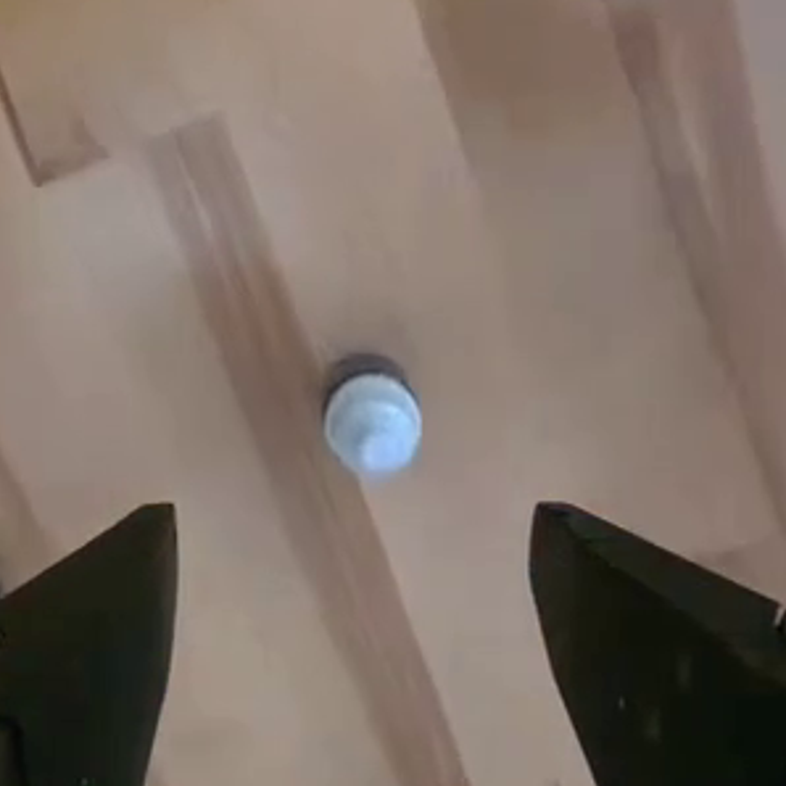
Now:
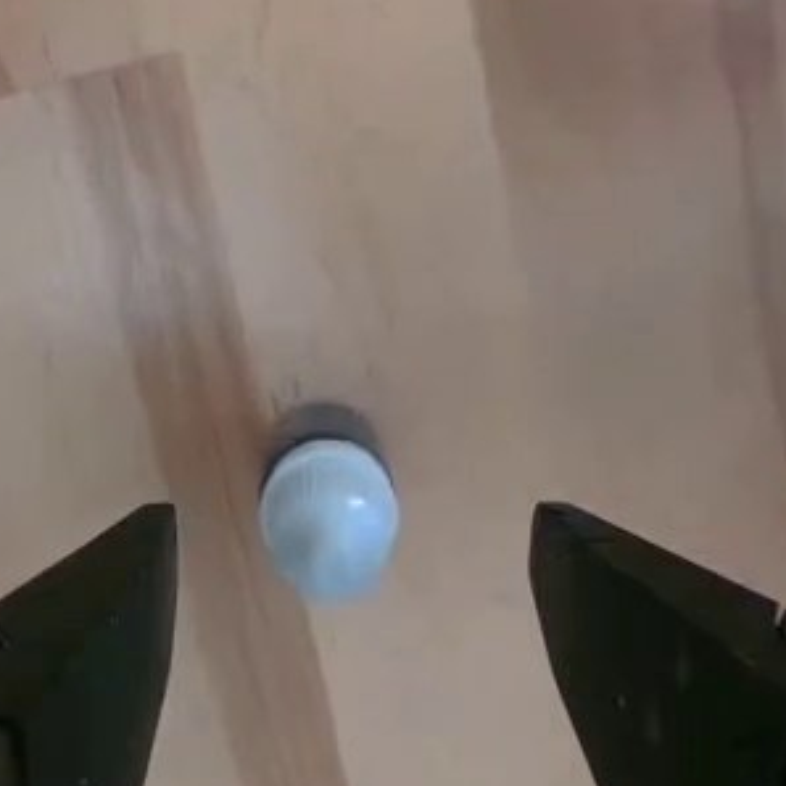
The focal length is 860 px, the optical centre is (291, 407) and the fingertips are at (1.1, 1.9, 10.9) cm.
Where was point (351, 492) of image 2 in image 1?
[386, 408]
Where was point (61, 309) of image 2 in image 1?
[160, 312]
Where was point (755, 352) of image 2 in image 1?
[678, 273]
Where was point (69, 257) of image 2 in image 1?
[162, 273]
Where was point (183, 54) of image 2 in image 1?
[224, 111]
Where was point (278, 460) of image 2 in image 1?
[331, 394]
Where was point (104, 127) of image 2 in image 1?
[174, 172]
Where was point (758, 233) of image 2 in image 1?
[666, 184]
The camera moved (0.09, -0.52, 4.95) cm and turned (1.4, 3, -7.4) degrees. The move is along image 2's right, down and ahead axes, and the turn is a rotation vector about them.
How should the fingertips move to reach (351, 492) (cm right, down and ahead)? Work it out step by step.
In image 1: (386, 408)
Lens distortion: small
Without the rotation = (386, 408) rotated by (-1.4, -3, 7.4) degrees = (339, 438)
Shift in y = 438 − 492 = -54 px
Pixels from centre = 438 − 407 = 31 px
Depth = (focal length × move down − pixels from centre × move ahead) / shift = (860 × (-0.52) − 31 × 4.95) / (-54) = (-447.2 − 153.45) / (-54) = -600.65 / (-54) = 11.1 cm
Right of the camera = (x − centre x) × depth / focal length = (351 − 291) × 11.1 / 860 = 0.8 cm
Down from the camera = (y − centre y) × depth / focal length = (492 − 407) × 11.1 / 860 = 1.1 cm
Offset = (right, down, depth) − fingertips = (0.8, 1.1, 11.1) − (1.1, 1.9, 10.9) = (-0.3, -0.8, 0.2) cm
Would the fingertips close on that exact spot? yes
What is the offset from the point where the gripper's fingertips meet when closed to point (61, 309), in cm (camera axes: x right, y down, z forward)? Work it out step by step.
In image 1: (160, 312)
Lens distortion: small
Without the rotation = (160, 312) rotated by (-1.4, -3, 7.4) degrees = (126, 313)
Shift in x = 126 − 61 = 65 px
Pixels from centre = 126 − 291 = -165 px
Depth = (focal length × move right − pixels from centre × move ahead) / shift = (860 × 0.09 − (-165) × 4.95) / 65 = (77.4 − (-816.75)) / 65 = 894.15 / 65 = 13.8 cm
Right of the camera = (x − centre x) × depth / focal length = (61 − 291) × 13.8 / 860 = -3.7 cm
Down from the camera = (y − centre y) × depth / focal length = (309 − 407) × 13.8 / 860 = -1.6 cm
Offset = (right, down, depth) − fingertips = (-3.7, -1.6, 13.8) − (1.1, 1.9, 10.9) = (-4.8, -3.5, 2.9) cm
Would the fingertips close on that exact spot? no
